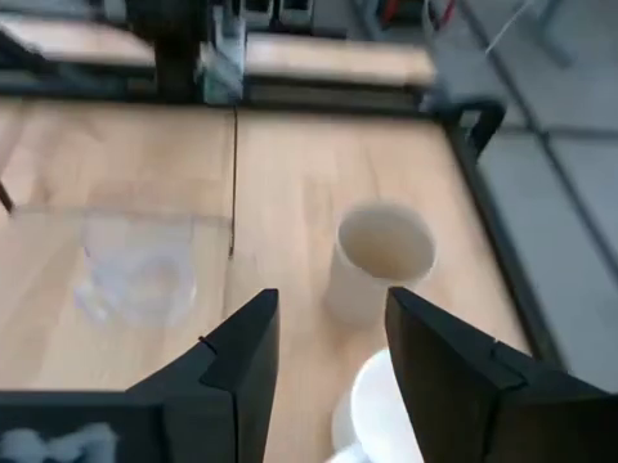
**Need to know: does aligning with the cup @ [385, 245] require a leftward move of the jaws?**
no

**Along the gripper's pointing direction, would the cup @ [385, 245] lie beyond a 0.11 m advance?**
yes

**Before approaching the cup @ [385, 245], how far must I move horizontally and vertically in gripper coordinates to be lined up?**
0.068 m to the right / 0.076 m down

